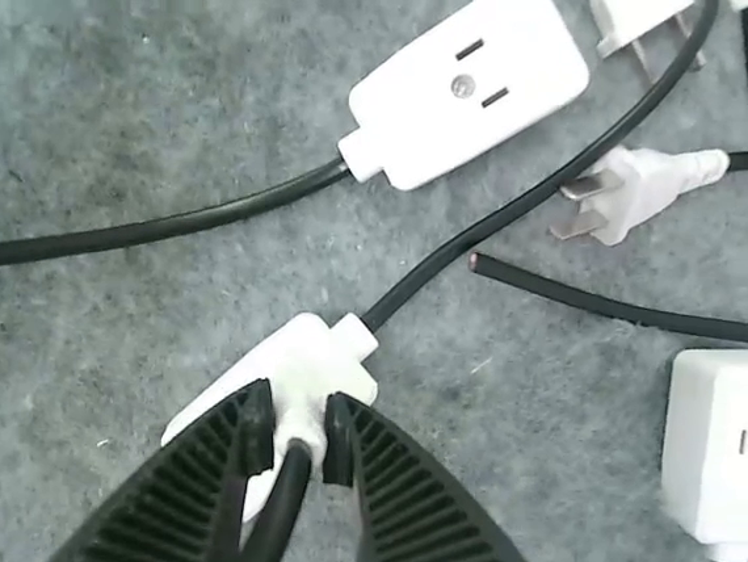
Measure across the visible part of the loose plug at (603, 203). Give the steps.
Physical size ≈ 3.9 cm
Edges: (554, 235), (685, 152)
Apparent size = √((685 - 554)² + (235 - 152)²) = 155 px
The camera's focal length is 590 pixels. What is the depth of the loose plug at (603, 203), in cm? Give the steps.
Depth = focal length × physical size / apparent size = 590 × 3.9 / 155 = 14.8 cm
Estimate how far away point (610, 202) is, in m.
0.152
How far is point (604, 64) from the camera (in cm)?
14.8
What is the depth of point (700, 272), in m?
0.156
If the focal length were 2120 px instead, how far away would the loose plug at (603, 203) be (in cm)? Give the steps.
Depth = focal length × physical size / apparent size = 2120 × 3.9 / 155 = 53.3 cm
